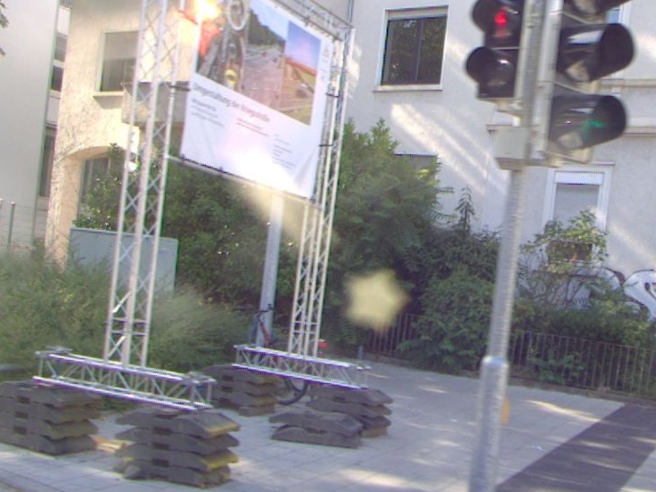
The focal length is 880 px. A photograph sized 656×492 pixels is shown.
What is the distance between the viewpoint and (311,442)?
8018mm

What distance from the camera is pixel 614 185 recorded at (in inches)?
658

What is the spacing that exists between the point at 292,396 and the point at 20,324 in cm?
338

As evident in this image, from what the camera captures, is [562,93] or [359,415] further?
[359,415]

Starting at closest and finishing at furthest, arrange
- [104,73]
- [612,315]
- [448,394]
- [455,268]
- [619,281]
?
[448,394] < [612,315] < [455,268] < [619,281] < [104,73]

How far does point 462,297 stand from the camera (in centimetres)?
1430

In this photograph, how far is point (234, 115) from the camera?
25.0ft

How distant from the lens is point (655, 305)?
1592 centimetres

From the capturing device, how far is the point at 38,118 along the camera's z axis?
36655 mm

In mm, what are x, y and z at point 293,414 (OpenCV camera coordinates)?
(-341, 1739, 9567)

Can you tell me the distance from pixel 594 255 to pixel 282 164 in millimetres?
10238

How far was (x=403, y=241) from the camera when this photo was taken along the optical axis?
582 inches

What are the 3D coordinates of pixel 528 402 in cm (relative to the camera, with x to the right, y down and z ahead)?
(276, 207, 1175)

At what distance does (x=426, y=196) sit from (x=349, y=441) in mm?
7310

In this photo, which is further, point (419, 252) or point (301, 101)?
point (419, 252)

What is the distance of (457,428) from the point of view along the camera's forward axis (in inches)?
370

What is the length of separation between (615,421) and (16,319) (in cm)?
710

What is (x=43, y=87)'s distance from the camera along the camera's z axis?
1444 inches

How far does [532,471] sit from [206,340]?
457 centimetres

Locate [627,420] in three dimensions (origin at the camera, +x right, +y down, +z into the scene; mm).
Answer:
(3965, 2220, 11146)

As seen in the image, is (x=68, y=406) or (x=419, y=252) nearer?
(x=68, y=406)

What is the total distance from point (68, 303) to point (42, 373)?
2.47m

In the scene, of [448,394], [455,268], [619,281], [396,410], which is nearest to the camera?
[396,410]
